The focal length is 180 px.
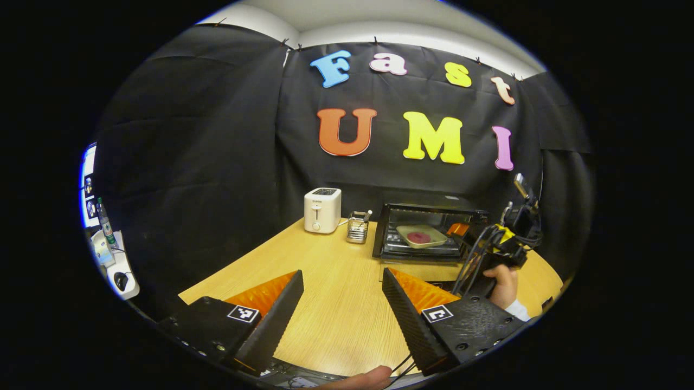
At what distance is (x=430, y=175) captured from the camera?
73.7 centimetres

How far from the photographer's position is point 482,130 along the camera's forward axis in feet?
2.14

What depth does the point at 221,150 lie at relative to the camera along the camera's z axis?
0.59m

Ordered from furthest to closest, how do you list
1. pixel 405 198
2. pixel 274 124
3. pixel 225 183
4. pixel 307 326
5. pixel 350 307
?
pixel 274 124 → pixel 225 183 → pixel 405 198 → pixel 350 307 → pixel 307 326

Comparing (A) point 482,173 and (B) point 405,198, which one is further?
(A) point 482,173

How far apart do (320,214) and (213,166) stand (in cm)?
52.0

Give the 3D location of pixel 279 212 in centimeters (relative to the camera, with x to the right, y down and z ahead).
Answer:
(-37.2, 8.6, 94.2)

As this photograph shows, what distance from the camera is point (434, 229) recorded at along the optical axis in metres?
0.52

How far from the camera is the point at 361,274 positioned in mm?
380

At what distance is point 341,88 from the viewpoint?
750 millimetres

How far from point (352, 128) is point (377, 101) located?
0.709 feet

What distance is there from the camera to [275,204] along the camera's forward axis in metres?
0.90

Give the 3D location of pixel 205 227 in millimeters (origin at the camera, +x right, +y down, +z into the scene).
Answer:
(-607, 141, 567)

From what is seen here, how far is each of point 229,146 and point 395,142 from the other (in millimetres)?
767

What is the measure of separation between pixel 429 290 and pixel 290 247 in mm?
459

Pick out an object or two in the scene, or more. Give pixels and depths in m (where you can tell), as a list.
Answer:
- small wire holder (358, 226)
- black electric oven (428, 207): 0.391 m
- side desk (116, 271)
- pale square plate (422, 236): 0.478 m
- white toaster (322, 210): 0.582 m
- wooden table (336, 319): 0.234 m

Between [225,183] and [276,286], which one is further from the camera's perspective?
[225,183]

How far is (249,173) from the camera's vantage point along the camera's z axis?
2.403ft
